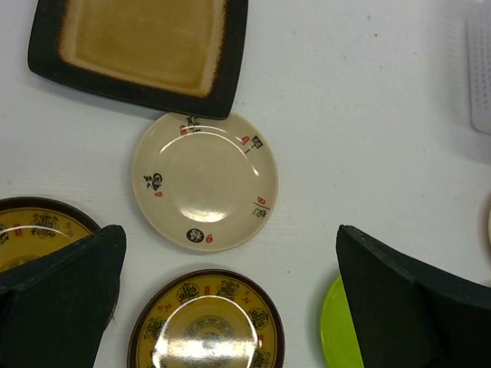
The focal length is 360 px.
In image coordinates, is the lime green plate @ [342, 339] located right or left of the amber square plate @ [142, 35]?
right
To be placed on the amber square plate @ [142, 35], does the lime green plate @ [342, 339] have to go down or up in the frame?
up
